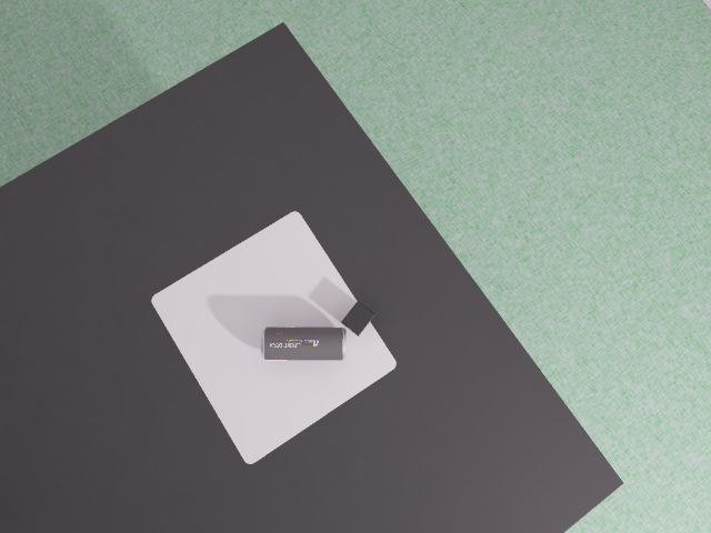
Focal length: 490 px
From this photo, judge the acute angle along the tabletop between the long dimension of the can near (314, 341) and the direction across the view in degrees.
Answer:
0 deg.
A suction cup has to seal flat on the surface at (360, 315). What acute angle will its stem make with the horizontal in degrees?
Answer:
90 deg.
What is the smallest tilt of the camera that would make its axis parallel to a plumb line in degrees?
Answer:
11 deg.
